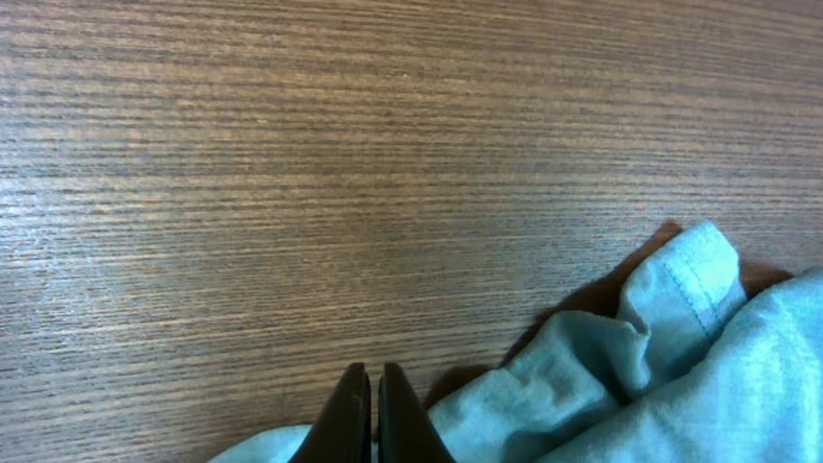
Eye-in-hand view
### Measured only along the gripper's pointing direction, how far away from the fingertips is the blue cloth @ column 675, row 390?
Approximately 1.6 centimeters.

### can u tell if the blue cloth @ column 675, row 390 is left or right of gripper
right

